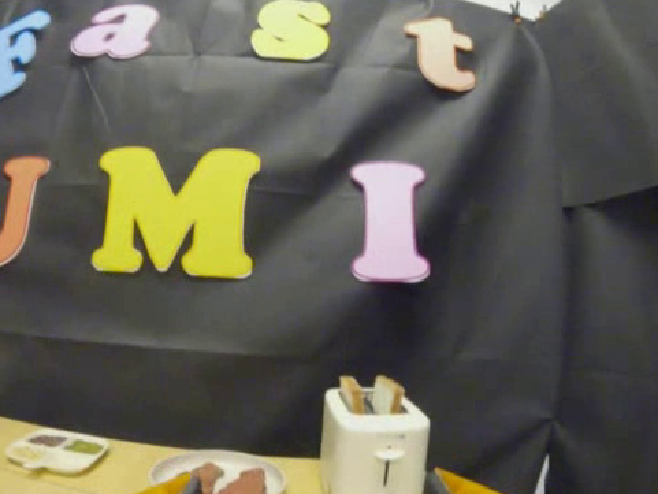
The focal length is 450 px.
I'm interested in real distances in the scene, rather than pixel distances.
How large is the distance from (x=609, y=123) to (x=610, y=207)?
0.23m

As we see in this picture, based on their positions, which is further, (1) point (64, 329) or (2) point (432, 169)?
(2) point (432, 169)

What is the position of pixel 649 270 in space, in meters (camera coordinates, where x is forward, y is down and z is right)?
(0.715, 0.024, 0.648)

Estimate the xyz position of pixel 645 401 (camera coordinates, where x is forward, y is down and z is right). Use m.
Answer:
(0.649, 0.312, 0.635)

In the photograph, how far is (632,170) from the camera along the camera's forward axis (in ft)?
2.50

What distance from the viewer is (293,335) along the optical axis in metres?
0.89

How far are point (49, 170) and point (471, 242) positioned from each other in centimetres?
99.9

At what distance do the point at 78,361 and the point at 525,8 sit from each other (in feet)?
5.77

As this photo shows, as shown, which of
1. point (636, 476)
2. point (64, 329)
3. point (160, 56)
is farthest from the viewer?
point (160, 56)

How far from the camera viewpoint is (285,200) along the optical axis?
3.102 ft

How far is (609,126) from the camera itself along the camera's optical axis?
2.750 feet

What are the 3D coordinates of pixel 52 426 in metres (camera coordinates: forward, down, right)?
(0.752, 0.430, -0.616)

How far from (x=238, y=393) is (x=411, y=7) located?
127.1cm

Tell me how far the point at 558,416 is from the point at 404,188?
71.1cm

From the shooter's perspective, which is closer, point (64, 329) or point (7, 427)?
point (7, 427)

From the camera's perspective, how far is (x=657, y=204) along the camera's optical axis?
0.71m

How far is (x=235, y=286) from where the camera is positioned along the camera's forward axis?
0.90m

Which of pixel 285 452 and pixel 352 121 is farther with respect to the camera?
pixel 352 121

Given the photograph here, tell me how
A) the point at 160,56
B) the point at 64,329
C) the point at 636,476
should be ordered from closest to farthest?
1. the point at 636,476
2. the point at 64,329
3. the point at 160,56

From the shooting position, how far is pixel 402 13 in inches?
43.35

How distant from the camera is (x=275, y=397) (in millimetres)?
862

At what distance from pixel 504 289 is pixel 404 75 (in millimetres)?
646

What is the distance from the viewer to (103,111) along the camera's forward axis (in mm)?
919
